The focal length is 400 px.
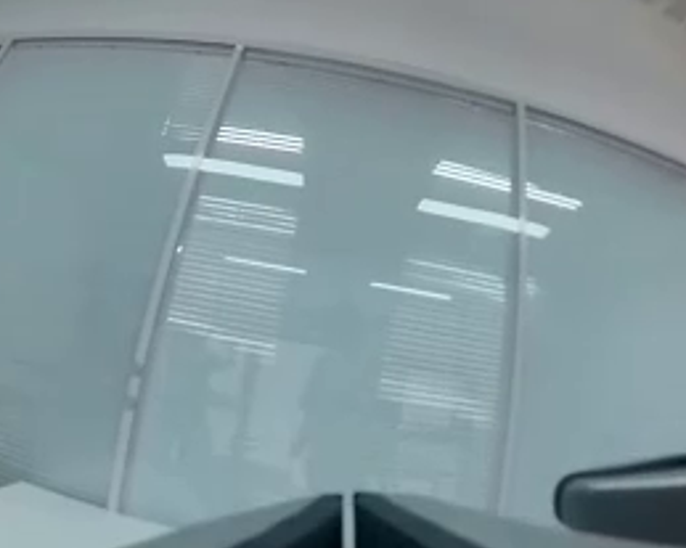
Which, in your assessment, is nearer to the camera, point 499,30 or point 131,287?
point 131,287

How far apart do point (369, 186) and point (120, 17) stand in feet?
4.53

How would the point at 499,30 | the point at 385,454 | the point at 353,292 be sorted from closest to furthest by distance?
the point at 385,454, the point at 353,292, the point at 499,30

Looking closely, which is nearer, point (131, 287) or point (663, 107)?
point (131, 287)

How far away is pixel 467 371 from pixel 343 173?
2.565ft

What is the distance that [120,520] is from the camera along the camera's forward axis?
35.19 inches

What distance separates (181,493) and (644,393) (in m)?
1.65

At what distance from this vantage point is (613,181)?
5.009 feet

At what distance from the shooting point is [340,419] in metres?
1.12

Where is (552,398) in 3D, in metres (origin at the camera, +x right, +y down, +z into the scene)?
(0.709, 0.412, 1.227)

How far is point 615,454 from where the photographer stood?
119.6cm

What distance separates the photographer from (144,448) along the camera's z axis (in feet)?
3.35

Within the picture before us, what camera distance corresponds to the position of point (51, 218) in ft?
3.91

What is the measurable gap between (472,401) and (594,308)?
608 mm

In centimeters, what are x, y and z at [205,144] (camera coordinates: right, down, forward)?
(-47.8, -46.0, 132.9)

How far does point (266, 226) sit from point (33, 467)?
107.4 cm

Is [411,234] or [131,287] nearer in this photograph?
[131,287]

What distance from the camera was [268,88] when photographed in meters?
1.44

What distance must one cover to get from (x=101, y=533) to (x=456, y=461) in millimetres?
1016

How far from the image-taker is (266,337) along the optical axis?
3.832ft

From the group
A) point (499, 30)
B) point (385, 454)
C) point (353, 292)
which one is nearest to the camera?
point (385, 454)

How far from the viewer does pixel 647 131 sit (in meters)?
1.64

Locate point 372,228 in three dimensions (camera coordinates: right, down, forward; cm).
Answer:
(9.7, -15.0, 131.7)
